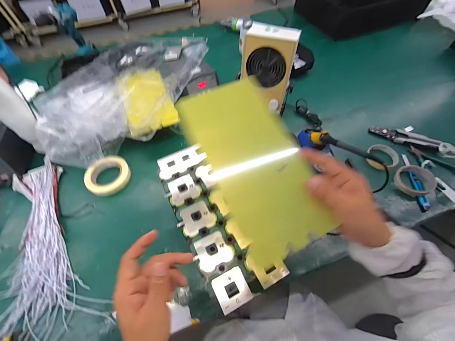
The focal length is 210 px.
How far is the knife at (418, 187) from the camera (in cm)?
59.0
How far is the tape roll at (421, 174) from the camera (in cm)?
59.9
